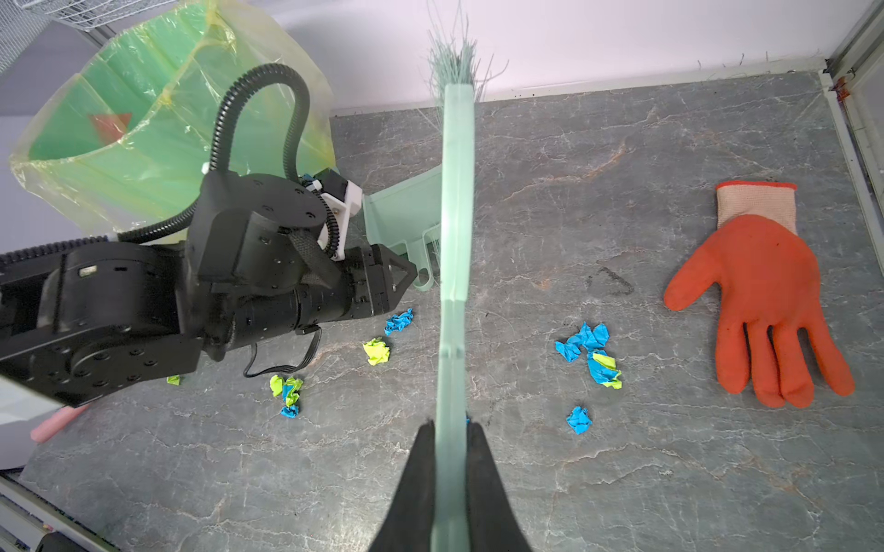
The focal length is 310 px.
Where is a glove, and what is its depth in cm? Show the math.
Pixel: (756, 257)
Edges: (718, 207), (778, 406)
Span in the image = √((778 - 718)² + (406 - 207)²) = 208 px
Physical span ≈ 19.6 cm
Depth = focal length × physical span / span in the image = 310 × 19.6 / 208 = 29.2 cm
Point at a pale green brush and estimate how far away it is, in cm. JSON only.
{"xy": [452, 434], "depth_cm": 8.1}
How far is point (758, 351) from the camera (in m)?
0.286
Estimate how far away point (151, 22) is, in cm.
37.8
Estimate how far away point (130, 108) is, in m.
0.412
